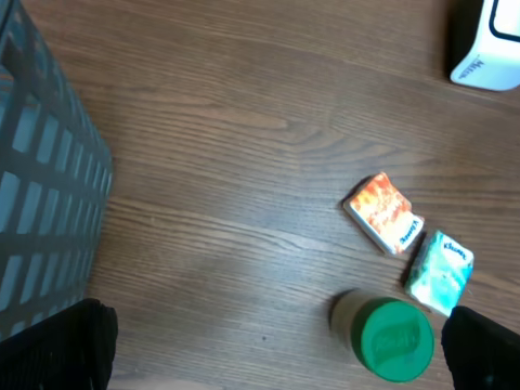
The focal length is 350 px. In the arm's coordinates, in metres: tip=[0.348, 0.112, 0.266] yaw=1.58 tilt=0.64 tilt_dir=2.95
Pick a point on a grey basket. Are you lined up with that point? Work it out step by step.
Grey basket: at (20, 169)
Where the gripper would land if it went straight down: (234, 271)
Gap right in the picture: about -0.107 m
Gap up in the picture: about 0.054 m
Picture right, in the arm's axes = (cos(yaw), sin(yaw)) = (cos(1.58), sin(1.58)) = (-0.009, 1.000)
Picture up, in the arm's axes = (-sin(yaw), cos(yaw)) = (-1.000, -0.009)
Move = gap right * picture right + gap up * picture up = -0.107 * (-0.009, 1.000) + 0.054 * (-1.000, -0.009) = (-0.053, -0.107) m
Target = tip + move = (0.348, 0.112) + (-0.053, -0.107) = (0.295, 0.005) m
Distance to move = sqrt((-0.053)^2 + (-0.107)^2) = 0.119 m
Lined up (within 0.02 m)? 0.119 >= 0.02, so no
